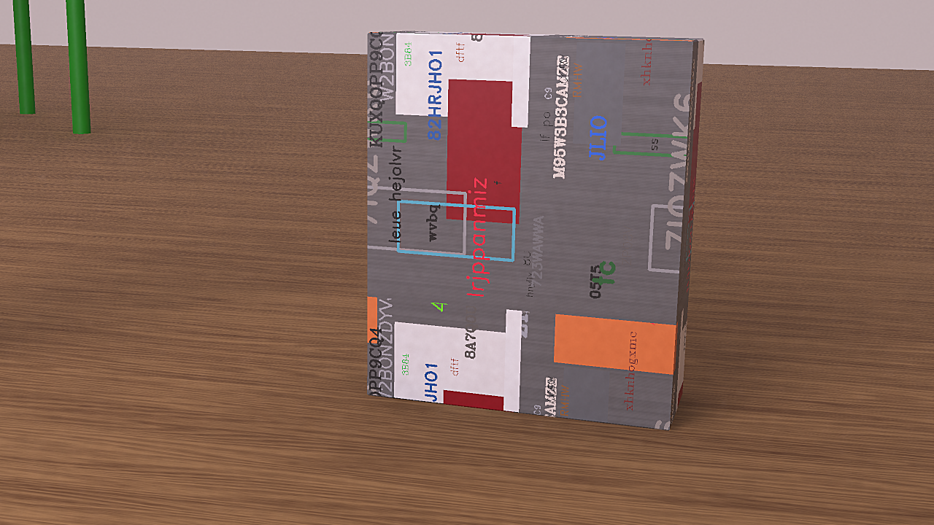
the box at (531, 221) depth: 58 centimetres
the spot at pixel (637, 202) compared to the spot at pixel (363, 230), nearer: The spot at pixel (637, 202)
camera depth of the spot at pixel (381, 307): 61 centimetres
measured depth of the spot at pixel (484, 313): 60 centimetres
the spot at pixel (812, 133) range from camera: 209 centimetres
